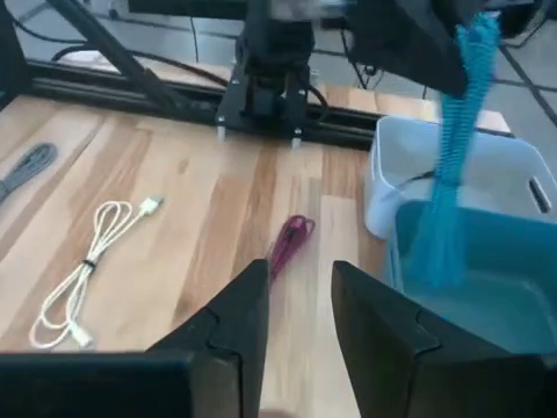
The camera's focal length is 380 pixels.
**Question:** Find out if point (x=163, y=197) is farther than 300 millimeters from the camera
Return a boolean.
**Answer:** true

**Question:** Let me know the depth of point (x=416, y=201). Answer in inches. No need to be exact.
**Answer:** 14 inches

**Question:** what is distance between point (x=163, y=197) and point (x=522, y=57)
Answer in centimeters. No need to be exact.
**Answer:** 368 centimeters

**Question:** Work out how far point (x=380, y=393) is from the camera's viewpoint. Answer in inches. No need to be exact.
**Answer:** 3 inches

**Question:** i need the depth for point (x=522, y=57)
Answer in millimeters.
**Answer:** 3166 millimeters

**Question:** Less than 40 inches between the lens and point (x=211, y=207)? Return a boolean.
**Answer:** true

